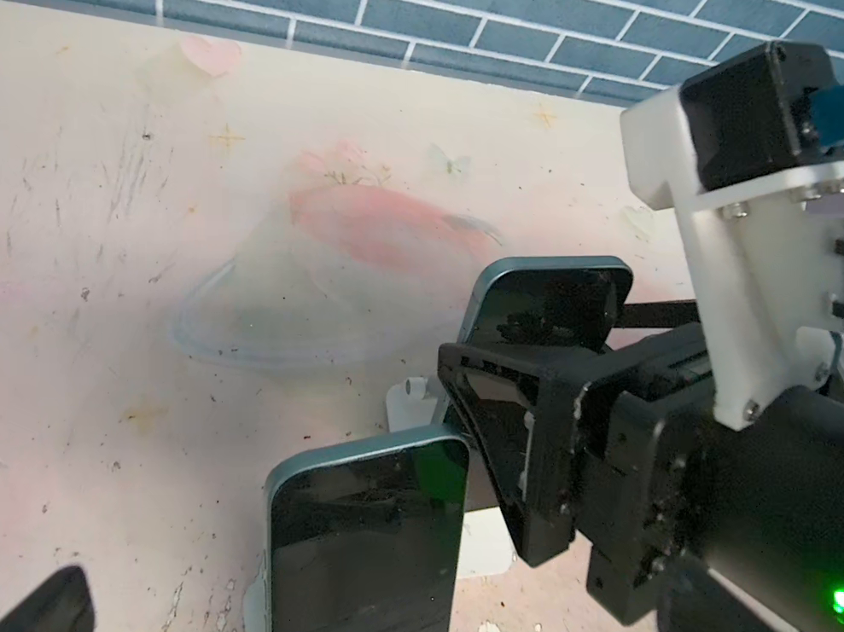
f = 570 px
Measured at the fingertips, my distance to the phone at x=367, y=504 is nine centimetres.
